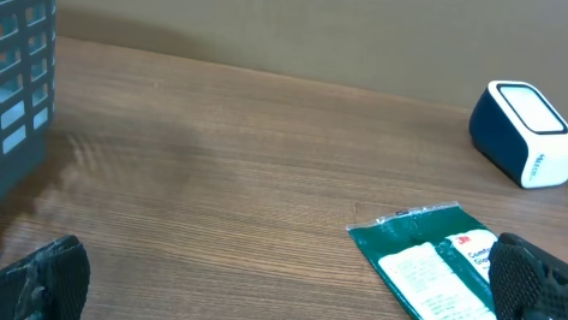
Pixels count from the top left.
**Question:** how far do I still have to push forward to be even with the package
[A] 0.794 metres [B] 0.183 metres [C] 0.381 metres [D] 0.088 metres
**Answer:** B

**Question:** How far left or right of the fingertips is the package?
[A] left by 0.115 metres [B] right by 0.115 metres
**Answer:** B

